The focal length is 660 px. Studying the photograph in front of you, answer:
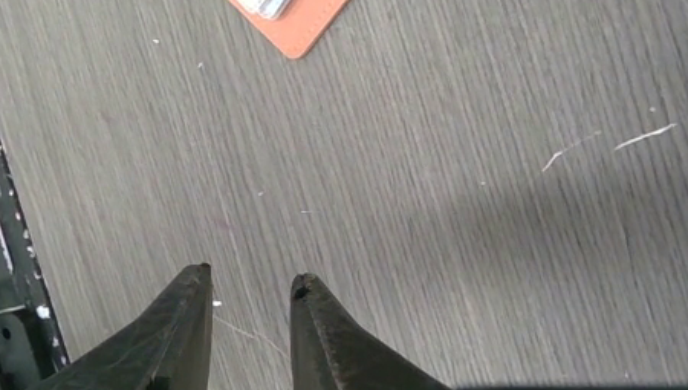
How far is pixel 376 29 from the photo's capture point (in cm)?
23.0

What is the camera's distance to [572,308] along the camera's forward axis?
22.2 centimetres

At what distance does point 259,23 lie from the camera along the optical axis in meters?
0.241

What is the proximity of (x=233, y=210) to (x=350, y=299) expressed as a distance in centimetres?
5.9

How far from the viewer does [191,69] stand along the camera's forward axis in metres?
0.260

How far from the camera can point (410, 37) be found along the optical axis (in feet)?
0.743

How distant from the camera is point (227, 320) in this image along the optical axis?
0.274 m

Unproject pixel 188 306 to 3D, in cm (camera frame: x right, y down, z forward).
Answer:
(-2.8, 2.0, 11.6)

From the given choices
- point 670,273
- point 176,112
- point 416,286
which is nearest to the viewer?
point 670,273

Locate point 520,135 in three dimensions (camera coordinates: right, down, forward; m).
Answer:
(0.055, -0.019, 0.219)

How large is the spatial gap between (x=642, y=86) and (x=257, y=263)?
5.79 inches

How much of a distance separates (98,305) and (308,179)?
0.127 meters

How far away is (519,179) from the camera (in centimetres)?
22.1

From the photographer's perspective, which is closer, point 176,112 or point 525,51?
point 525,51

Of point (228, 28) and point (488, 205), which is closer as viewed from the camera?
point (488, 205)

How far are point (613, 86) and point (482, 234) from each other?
0.060 metres

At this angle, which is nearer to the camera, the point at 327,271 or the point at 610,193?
the point at 610,193

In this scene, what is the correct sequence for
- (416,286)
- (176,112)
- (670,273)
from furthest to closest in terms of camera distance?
(176,112) → (416,286) → (670,273)

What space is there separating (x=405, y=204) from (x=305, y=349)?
0.134m

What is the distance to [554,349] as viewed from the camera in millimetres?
226

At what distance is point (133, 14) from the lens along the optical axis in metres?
0.266

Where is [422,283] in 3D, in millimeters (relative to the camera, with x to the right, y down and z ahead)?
(27, 32, 239)

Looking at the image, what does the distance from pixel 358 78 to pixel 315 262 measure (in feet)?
0.232
